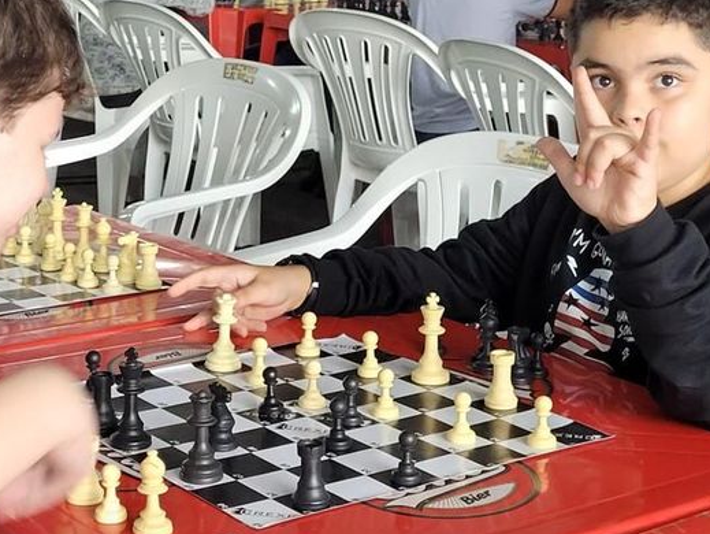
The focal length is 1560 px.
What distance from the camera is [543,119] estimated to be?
3.95 m

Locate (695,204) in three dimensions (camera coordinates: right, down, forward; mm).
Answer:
(443, -81, 2045)

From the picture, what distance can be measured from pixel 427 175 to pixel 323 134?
223 centimetres

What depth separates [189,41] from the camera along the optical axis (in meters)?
4.92

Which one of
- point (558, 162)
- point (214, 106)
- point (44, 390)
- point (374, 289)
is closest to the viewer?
point (44, 390)

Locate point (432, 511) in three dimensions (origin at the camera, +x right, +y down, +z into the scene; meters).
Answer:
(0.07, 0.23, 1.49)

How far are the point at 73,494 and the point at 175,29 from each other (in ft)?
11.8

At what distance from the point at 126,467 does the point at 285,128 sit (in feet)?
6.40

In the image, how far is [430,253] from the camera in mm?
2391

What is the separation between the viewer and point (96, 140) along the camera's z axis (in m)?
3.67

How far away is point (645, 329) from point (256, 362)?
1.52 ft

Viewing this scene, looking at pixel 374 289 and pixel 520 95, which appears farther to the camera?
pixel 520 95

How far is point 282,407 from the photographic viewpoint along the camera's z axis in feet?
5.67

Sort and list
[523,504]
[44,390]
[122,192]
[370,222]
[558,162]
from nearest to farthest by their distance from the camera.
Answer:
[44,390] → [523,504] → [558,162] → [370,222] → [122,192]

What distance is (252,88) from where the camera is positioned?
355cm

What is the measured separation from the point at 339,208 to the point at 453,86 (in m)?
0.85

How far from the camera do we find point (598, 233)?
2080 mm

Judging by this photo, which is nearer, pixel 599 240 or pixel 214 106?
pixel 599 240

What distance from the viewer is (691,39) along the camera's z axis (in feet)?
6.99

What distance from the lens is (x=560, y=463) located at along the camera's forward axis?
1633 millimetres

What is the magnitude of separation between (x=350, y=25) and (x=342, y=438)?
318cm

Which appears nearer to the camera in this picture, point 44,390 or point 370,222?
point 44,390

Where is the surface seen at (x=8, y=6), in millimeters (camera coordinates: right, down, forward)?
(-284, -214, 1265)
